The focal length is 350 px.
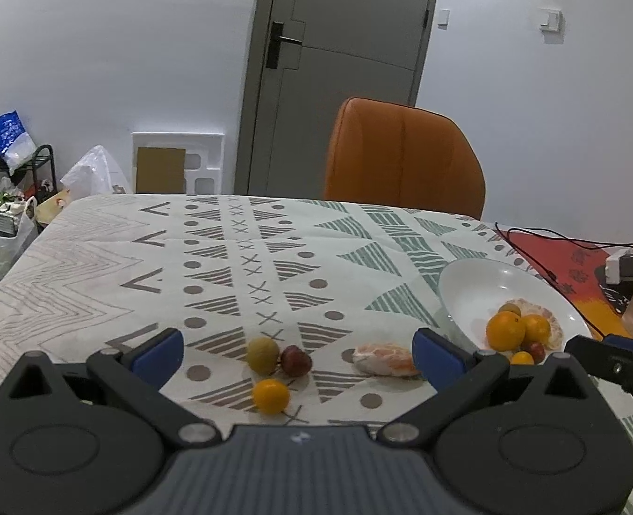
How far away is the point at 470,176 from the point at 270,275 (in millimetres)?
706

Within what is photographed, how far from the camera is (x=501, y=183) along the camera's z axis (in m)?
1.15

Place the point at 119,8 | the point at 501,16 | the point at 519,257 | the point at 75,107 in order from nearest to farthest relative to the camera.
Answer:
the point at 519,257 < the point at 501,16 < the point at 119,8 < the point at 75,107

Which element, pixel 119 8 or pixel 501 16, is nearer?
pixel 501 16

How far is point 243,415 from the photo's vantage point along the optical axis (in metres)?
0.22

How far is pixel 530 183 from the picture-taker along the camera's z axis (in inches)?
39.71

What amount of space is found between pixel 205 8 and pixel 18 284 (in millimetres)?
1508

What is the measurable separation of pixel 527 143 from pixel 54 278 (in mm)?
1299

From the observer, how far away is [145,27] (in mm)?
1186

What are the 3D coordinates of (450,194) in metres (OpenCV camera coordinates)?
(0.356, -0.163, 0.865)

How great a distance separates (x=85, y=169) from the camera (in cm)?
125.9

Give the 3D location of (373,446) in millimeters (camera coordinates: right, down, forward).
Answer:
(11, 35, 57)

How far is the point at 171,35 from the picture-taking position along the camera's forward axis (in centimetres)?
124.4

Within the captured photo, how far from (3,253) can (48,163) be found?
53.2cm

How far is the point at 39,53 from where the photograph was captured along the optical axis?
106.2 centimetres

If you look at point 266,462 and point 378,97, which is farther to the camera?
point 378,97

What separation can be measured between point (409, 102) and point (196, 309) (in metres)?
1.74

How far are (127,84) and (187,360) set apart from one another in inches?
62.49

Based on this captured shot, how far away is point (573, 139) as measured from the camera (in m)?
0.80

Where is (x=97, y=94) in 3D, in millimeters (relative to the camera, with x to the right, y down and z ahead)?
(-1036, -772, 1283)

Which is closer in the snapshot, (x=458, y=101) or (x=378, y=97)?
(x=458, y=101)

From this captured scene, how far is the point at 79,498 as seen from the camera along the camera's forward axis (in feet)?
0.12

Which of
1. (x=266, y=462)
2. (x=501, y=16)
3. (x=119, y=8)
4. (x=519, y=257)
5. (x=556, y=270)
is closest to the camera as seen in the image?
(x=266, y=462)
